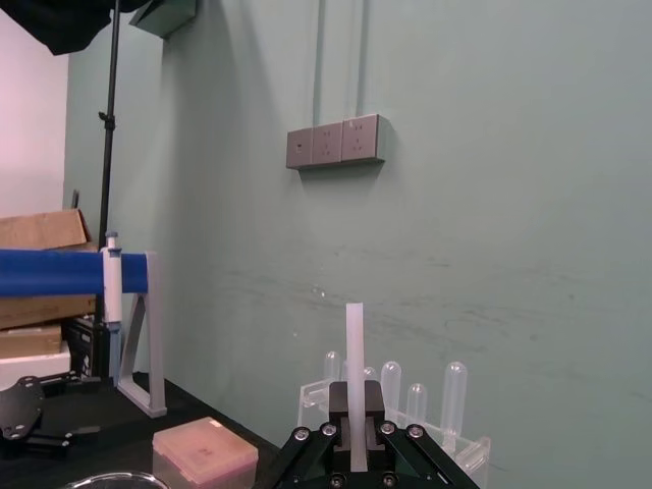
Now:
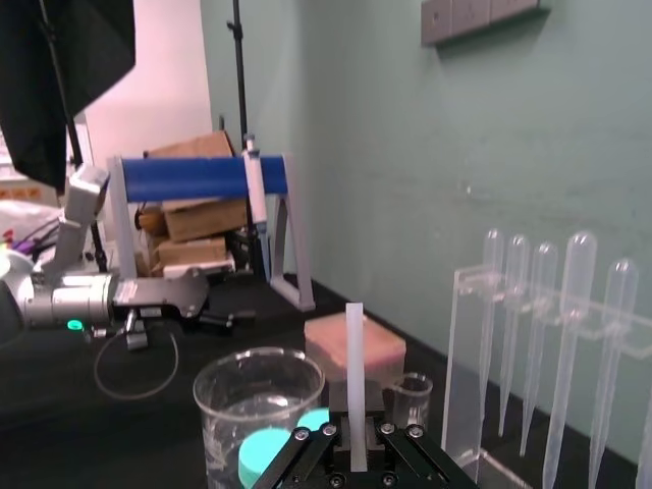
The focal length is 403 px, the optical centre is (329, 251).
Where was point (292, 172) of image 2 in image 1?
[155, 270]
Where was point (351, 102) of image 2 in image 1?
[220, 202]
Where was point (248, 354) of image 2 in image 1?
[88, 481]
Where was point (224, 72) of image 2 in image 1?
[87, 150]
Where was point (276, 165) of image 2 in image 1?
[138, 263]
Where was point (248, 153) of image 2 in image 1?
[108, 250]
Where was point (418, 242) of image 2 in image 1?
[276, 341]
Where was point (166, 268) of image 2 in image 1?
out of view
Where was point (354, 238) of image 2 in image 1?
[213, 334]
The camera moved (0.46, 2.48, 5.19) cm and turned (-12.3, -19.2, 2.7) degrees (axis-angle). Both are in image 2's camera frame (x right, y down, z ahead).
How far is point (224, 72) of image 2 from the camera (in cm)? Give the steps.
In image 1: (87, 150)
Lens distortion: small
Corrected for the turn = (87, 150) rotated by (12.3, 19.2, -2.7) degrees = (229, 80)
Disparity in y = 80 - 72 = 8 px, too small to triangulate
Estimated depth ≈ 230.6 cm
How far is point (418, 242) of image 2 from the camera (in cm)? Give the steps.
In image 1: (276, 341)
Lens distortion: small
Corrected for the turn = (276, 341) rotated by (12.3, 19.2, -2.7) degrees = (415, 252)
Disparity in y = 252 - 242 = 10 px
Pixels from centre = 252 - 251 = 1 px
Depth = (focal length · move down - pixels from centre · move ahead) / disparity = (403 · 2.48 - 1 · 5.19) / 10 = (999.44 - 5.19) / 10 = 994.25 / 10 = 99.4 cm
